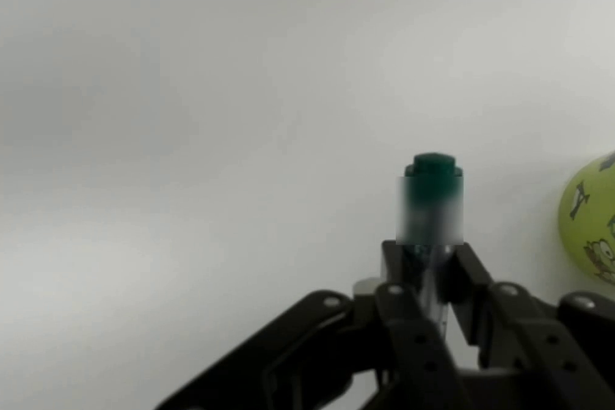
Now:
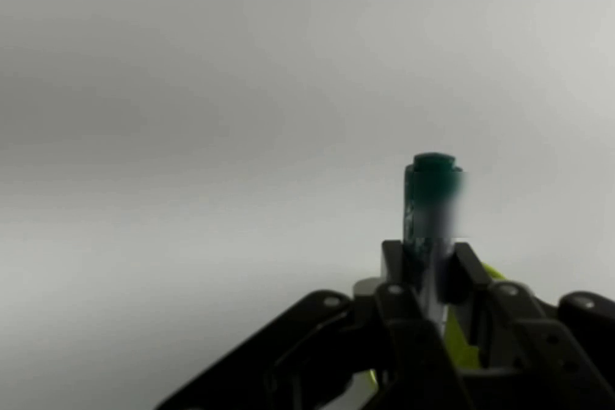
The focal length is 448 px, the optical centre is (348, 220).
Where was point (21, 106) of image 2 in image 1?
[177, 20]
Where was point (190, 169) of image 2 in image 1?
[360, 66]
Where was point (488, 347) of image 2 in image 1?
on the gripper
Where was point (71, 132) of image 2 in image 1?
[231, 42]
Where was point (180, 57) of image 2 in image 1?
out of view
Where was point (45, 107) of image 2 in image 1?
[201, 18]
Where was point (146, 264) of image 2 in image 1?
[329, 172]
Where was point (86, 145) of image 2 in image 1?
[248, 53]
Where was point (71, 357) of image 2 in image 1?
[270, 270]
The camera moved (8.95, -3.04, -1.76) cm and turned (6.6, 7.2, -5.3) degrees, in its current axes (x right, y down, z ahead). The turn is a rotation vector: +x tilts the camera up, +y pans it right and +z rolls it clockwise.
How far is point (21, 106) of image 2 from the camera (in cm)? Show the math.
Match in image 1: (177, 20)
Lens distortion: small
With the camera's turn undone = (177, 20) rotated by (-6.6, -7.2, 5.3) degrees = (136, 53)
Shift in x = 136 - 21 = 115 px
Pixels from centre = 136 - 348 = -212 px
Depth = (focal length * move right - pixels from centre * move ahead) / shift = (448 * 8.95 - (-212) * (-1.76)) / 115 = (4009.6 - 373.12) / 115 = 3636.48 / 115 = 31.6 cm
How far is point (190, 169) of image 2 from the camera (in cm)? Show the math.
Match in image 1: (360, 66)
Lens distortion: small
With the camera's turn undone = (360, 66) rotated by (-6.6, -7.2, 5.3) degrees = (316, 121)
Shift in x = 316 - 190 = 126 px
Pixels from centre = 316 - 348 = -32 px
Depth = (focal length * move right - pixels from centre * move ahead) / shift = (448 * 8.95 - (-32) * (-1.76)) / 126 = (4009.6 - 56.32) / 126 = 3953.28 / 126 = 31.4 cm
